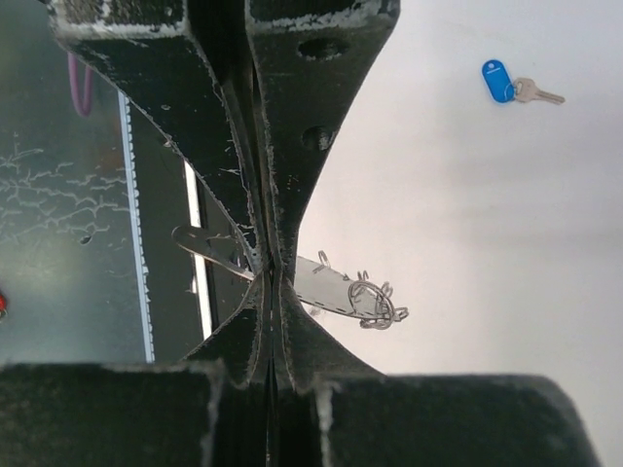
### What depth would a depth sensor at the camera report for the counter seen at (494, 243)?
458 millimetres

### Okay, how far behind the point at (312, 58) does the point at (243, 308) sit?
38 millimetres

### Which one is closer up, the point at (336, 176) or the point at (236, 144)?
The point at (236, 144)

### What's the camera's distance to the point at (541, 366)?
456 millimetres

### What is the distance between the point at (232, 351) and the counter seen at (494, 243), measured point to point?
431 millimetres

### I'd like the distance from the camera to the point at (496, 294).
458 millimetres

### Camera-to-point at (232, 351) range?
80 millimetres

